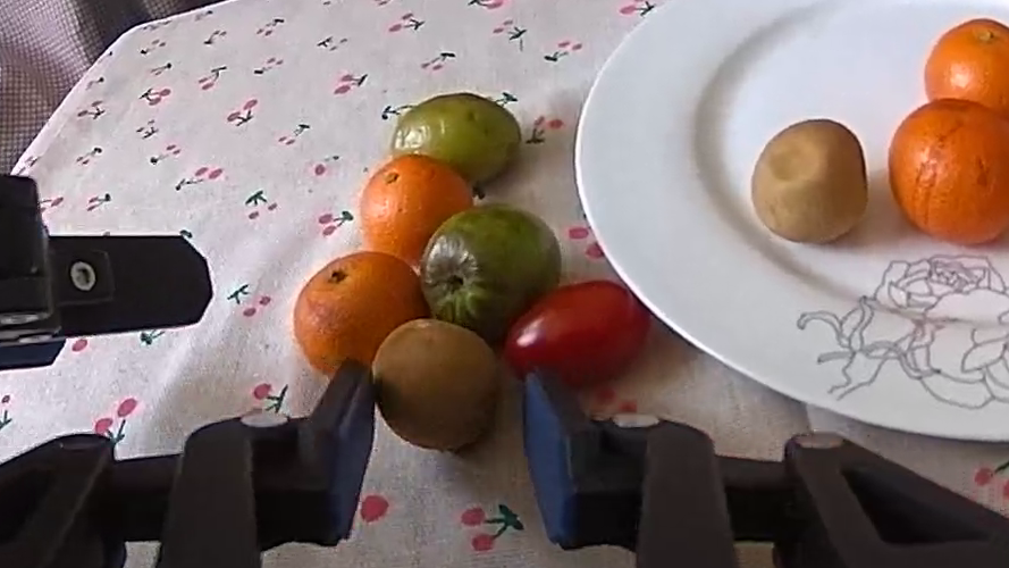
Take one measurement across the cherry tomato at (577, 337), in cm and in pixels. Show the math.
Physical size ≈ 2.2 cm
Edge pixels: (540, 300), (616, 375)
Size in the image = sqrt((616 - 540)^2 + (375 - 300)^2) = 107 px
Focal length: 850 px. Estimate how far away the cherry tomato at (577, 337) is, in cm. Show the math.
Depth = focal length * physical size / size in the image = 850 * 2.2 / 107 = 17.5 cm
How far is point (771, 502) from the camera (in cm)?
8.6
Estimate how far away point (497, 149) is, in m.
0.23
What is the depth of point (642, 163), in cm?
20.7
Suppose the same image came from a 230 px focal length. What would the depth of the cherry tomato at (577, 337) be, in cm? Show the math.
Depth = focal length * physical size / size in the image = 230 * 2.2 / 107 = 4.7 cm
